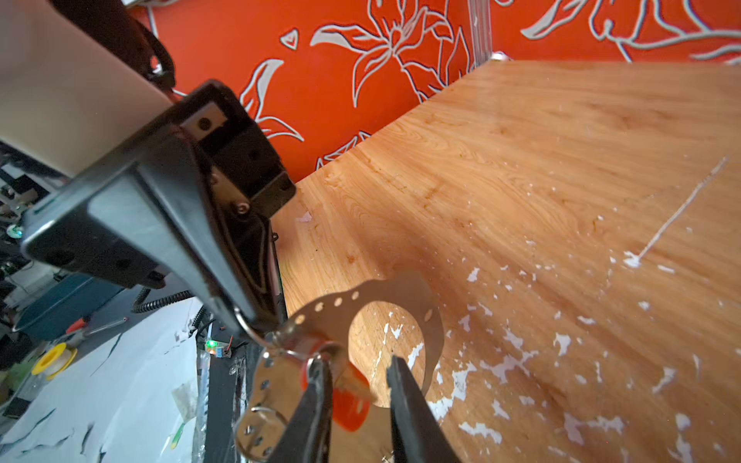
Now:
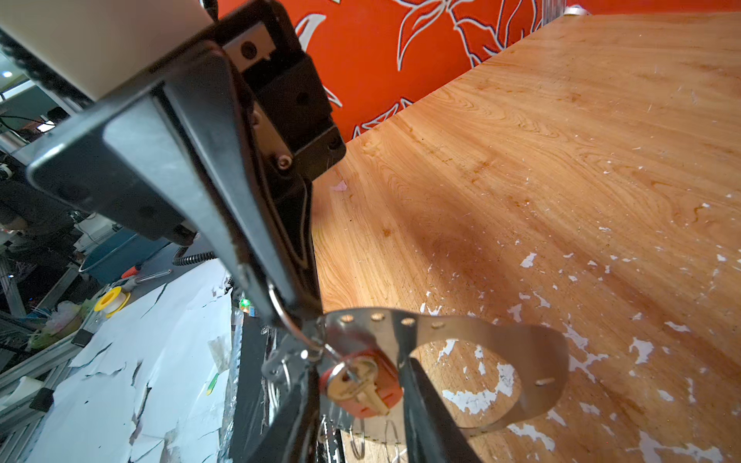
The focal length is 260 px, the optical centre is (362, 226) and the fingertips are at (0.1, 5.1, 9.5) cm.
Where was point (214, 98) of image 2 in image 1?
[180, 172]
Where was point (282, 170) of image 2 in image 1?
[241, 214]
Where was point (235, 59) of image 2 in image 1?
[193, 131]
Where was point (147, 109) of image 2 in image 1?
[125, 186]
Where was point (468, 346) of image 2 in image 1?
[427, 359]
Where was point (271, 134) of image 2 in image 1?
[229, 187]
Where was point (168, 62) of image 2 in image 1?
[138, 143]
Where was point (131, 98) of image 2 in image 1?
[109, 177]
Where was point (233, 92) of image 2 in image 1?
[195, 166]
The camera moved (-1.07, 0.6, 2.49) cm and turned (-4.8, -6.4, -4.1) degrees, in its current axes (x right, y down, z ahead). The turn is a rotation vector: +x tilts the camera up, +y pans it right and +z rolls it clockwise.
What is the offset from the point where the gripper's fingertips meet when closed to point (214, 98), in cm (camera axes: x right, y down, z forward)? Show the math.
In image 1: (180, 172)
Lens distortion: small, but non-square pixels can throw off triangulation
Depth by eye ≈ 7.9 cm
Right of the camera ≈ -4.5 cm
Down from the camera ≈ -3.6 cm
From the fingertips = (right, down, depth) - fingertips = (-4.5, -3.6, 7.9) - (0.1, 5.1, 9.5) = (-4.6, -8.7, -1.6) cm
Between the fingers? no
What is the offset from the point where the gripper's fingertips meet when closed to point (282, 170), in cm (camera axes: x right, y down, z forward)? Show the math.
In image 1: (241, 214)
Lens distortion: small, but non-square pixels can throw off triangulation
Depth by eye ≈ 11.4 cm
Right of the camera ≈ -3.5 cm
Down from the camera ≈ -2.3 cm
From the fingertips = (right, down, depth) - fingertips = (-3.5, -2.3, 11.4) - (0.1, 5.1, 9.5) = (-3.6, -7.4, 1.9) cm
Between the fingers? no
